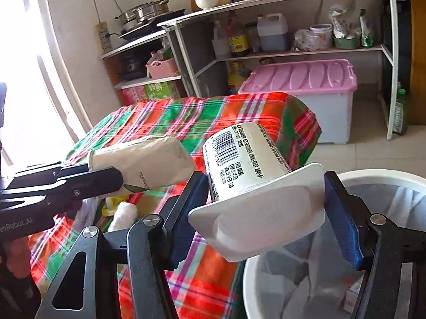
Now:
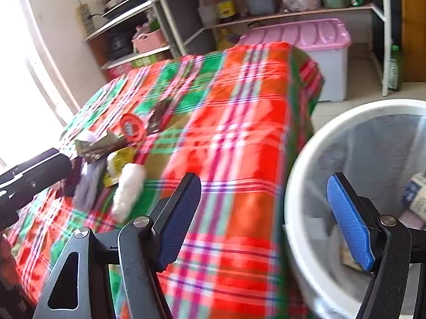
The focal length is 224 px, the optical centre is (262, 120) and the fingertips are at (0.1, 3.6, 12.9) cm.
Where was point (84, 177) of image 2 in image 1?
[84, 205]
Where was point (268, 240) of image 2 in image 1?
[227, 289]
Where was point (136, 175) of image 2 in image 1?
[129, 213]
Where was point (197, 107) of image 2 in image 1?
[191, 156]
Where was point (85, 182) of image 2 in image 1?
[85, 210]
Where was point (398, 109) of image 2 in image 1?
[375, 179]
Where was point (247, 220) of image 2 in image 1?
[212, 269]
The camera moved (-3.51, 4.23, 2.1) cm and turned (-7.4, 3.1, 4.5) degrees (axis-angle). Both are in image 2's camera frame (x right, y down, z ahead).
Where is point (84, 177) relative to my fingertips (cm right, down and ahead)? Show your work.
Same point in image 1: (84, 205)
Lens distortion: too large to triangulate
Depth ≈ 22.0 cm
Right of the camera ≈ -23.7 cm
Down from the camera ≈ 7.5 cm
Offset = (right, down, depth) − fingertips = (-23.7, 7.5, 22.0) − (0.1, 3.6, 12.9) = (-23.8, 3.9, 9.1) cm
Between the fingers? no
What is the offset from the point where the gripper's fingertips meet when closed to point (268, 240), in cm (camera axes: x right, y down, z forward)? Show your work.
Same point in image 1: (227, 289)
Lens distortion: too large to triangulate
Depth ≈ 15.9 cm
Right of the camera ≈ 0.5 cm
Down from the camera ≈ 9.5 cm
Offset = (right, down, depth) − fingertips = (0.5, 9.5, 15.9) − (0.1, 3.6, 12.9) = (0.4, 5.9, 3.0) cm
Between the fingers? no
